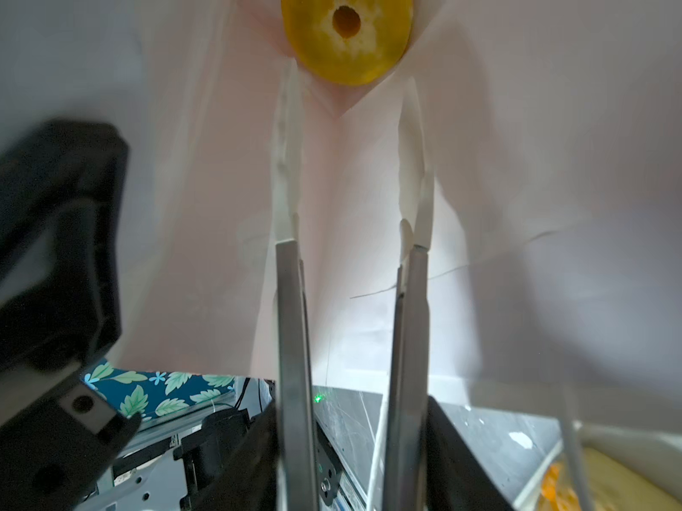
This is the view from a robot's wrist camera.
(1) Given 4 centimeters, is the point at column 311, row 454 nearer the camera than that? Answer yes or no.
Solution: No
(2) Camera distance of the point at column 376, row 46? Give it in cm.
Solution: 17.3 centimeters
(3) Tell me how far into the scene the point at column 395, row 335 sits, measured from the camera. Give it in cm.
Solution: 9.2 centimeters
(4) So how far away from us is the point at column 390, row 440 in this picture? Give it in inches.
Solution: 3.1 inches
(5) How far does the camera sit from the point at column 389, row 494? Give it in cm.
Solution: 7.4 centimeters
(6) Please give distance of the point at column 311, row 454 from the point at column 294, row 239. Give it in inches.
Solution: 2.3 inches
